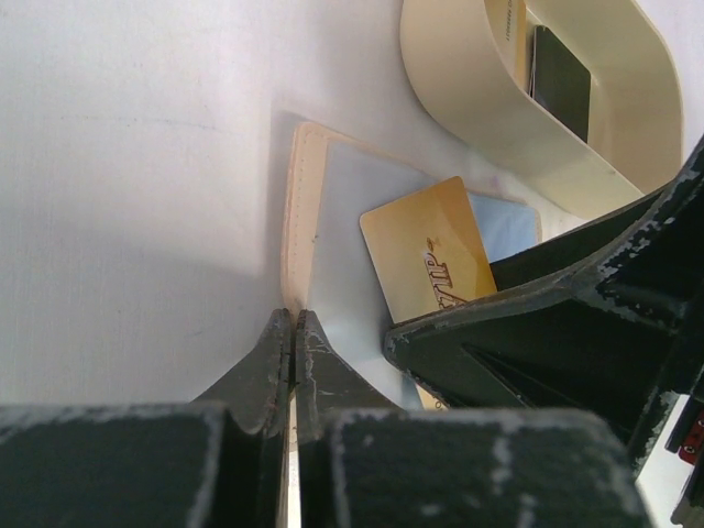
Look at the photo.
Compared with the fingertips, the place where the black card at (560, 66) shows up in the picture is higher.
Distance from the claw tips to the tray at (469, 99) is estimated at 10.9 cm.
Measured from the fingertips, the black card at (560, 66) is 22.3 cm away.
